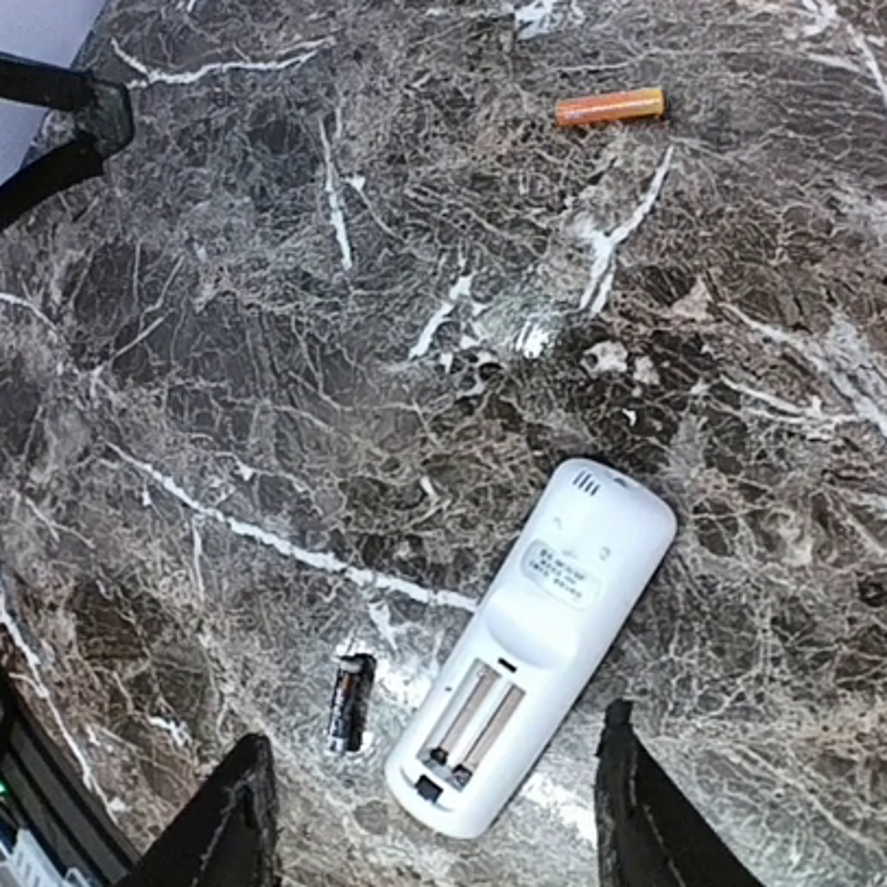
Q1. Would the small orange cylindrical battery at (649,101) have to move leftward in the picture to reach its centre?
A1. yes

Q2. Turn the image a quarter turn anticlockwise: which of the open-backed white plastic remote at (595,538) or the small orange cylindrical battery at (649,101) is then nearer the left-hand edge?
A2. the small orange cylindrical battery

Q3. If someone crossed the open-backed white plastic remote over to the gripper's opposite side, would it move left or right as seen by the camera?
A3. left

